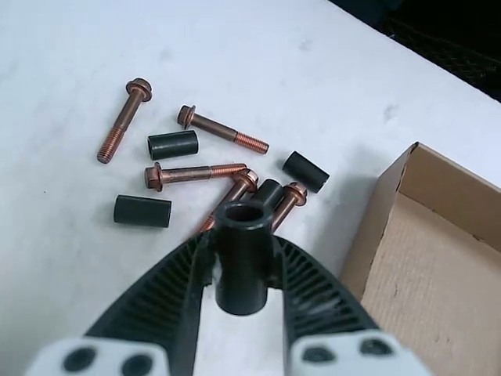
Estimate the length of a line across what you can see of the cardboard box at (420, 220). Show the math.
Actual size ≈ 14.8 cm
Opposite edges: (420, 143), (420, 356)
Size in pixels = 356 − 143 = 213 px
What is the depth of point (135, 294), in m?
0.10
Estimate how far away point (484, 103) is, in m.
0.41
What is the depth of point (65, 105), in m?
0.27
